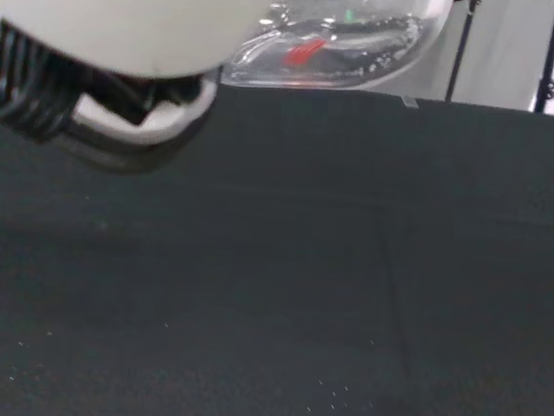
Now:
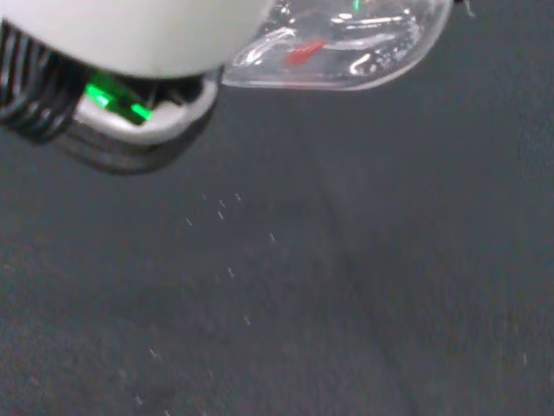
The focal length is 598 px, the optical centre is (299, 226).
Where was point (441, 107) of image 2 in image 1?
[526, 324]
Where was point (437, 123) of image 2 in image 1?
[520, 342]
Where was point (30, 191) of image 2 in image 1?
[205, 355]
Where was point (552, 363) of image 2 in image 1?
out of view
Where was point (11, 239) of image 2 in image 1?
[193, 402]
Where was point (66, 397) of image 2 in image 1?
out of view
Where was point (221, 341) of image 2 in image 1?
out of view
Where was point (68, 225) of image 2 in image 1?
[232, 397]
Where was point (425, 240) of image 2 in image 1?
out of view
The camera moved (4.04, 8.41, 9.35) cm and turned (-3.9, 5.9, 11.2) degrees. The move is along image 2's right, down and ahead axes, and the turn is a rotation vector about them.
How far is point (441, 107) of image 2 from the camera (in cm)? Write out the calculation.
Match in image 1: (526, 324)
Lens distortion: small
With the camera's turn undone = (526, 324) rotated by (3.9, -5.9, -11.2) degrees = (467, 242)
Parallax in y = 242 - 107 = 135 px
Pixels from centre = 242 - 226 = 16 px
Depth = (focal length · move down - pixels from centre · move ahead) / parallax = (598 · 8.41 - 16 · 9.35) / 135 = (5029.18 - 149.6) / 135 = 4879.58 / 135 = 36.1 cm
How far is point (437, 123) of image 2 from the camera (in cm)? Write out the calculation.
Match in image 1: (520, 342)
Lens distortion: small
With the camera's turn undone = (520, 342) rotated by (3.9, -5.9, -11.2) degrees = (465, 260)
Parallax in y = 260 - 123 = 137 px
Pixels from centre = 260 - 226 = 34 px
Depth = (focal length · move down - pixels from centre · move ahead) / parallax = (598 · 8.41 - 34 · 9.35) / 137 = (5029.18 - 317.9) / 137 = 4711.28 / 137 = 34.4 cm
